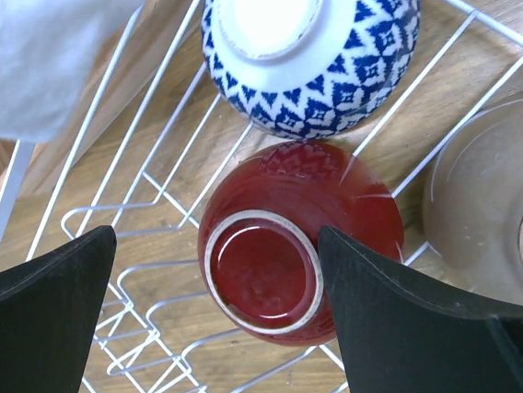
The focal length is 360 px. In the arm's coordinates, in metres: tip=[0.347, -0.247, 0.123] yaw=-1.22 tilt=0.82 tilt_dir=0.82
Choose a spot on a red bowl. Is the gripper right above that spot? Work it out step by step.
Red bowl: at (266, 213)
Where the gripper would land: (237, 223)
Gap right in the image ≈ 0.015 m
Gap up in the image ≈ 0.005 m
Image right, in the arm's axes = (cos(yaw), sin(yaw)) = (cos(-1.22), sin(-1.22)) = (0.344, -0.939)
Image up, in the arm's axes = (-sin(yaw), cos(yaw)) = (0.939, 0.344)
Move = gap right × image right + gap up × image up = 0.015 × (0.344, -0.939) + 0.005 × (0.939, 0.344) = (0.010, -0.012) m
Target = tip + move = (0.347, -0.247) + (0.010, -0.012) = (0.357, -0.259) m
Length of the move = √(0.010² + (-0.012)²) = 0.016 m
Lined up (within 0.02 m)? 0.016 < 0.02, so yes
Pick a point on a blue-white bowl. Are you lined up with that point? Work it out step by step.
Blue-white bowl: at (308, 44)
Where the gripper would land: (237, 223)
Gap right in the image ≈ 0.029 m
Gap up in the image ≈ 0.078 m
Image right, in the arm's axes = (cos(yaw), sin(yaw)) = (cos(-1.22), sin(-1.22)) = (0.344, -0.939)
Image up, in the arm's axes = (-sin(yaw), cos(yaw)) = (0.939, 0.344)
Move = gap right × image right + gap up × image up = 0.029 × (0.344, -0.939) + 0.078 × (0.939, 0.344) = (0.083, 0.000) m
Target = tip + move = (0.347, -0.247) + (0.083, 0.000) = (0.430, -0.247) m
Length of the move = √(0.083² + 0.000²) = 0.083 m
Lined up (within 0.02 m)? 0.083 ≥ 0.02, so no
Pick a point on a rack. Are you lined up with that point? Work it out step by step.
Rack: at (147, 338)
Where the gripper would land: (237, 223)
Gap right in the image ≈ -0.132 m
Gap up in the image ≈ -0.145 m
Image right, in the arm's axes = (cos(yaw), sin(yaw)) = (cos(-1.22), sin(-1.22)) = (0.344, -0.939)
Image up, in the arm's axes = (-sin(yaw), cos(yaw)) = (0.939, 0.344)
Move = gap right × image right + gap up × image up = -0.132 × (0.344, -0.939) + (-0.145) × (0.939, 0.344) = (-0.182, 0.074) m
Target = tip + move = (0.347, -0.247) + (-0.182, 0.074) = (0.165, -0.173) m
Length of the move = √((-0.182)² + 0.074²) = 0.196 m
Lined up (within 0.02 m)? 0.196 ≥ 0.02, so no
